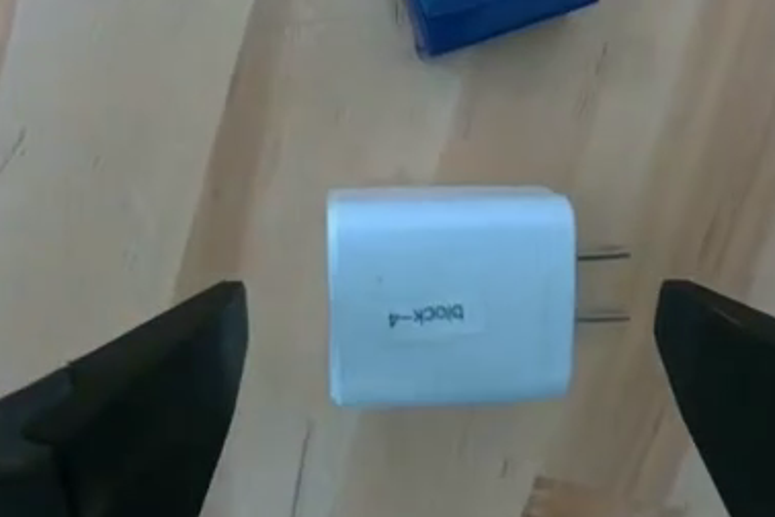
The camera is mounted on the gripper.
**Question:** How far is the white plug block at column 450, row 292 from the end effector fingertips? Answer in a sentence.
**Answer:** The white plug block at column 450, row 292 lies roughly 0.5 cm from the fingertips.

